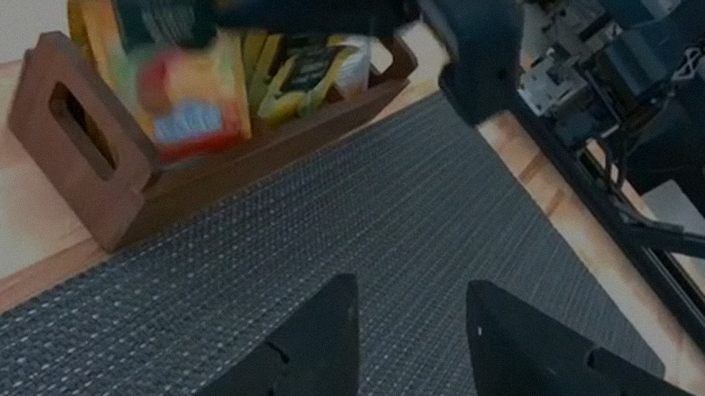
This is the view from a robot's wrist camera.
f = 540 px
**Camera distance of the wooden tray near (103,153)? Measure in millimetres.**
Approximately 231 mm

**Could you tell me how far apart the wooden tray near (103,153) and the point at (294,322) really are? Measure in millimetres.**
Approximately 181 mm

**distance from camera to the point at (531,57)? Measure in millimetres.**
Approximately 748 mm

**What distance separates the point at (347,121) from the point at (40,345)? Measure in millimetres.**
Approximately 222 mm

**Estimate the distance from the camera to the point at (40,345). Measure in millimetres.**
Approximately 210 mm

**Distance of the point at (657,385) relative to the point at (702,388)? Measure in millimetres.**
Approximately 616 mm

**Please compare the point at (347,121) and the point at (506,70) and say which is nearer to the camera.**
The point at (506,70)

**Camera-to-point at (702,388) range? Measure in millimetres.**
Approximately 548 mm

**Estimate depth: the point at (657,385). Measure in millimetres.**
Approximately 63 mm

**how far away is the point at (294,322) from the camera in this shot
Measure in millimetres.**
Approximately 83 mm

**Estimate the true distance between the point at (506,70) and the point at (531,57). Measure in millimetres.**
Approximately 603 mm

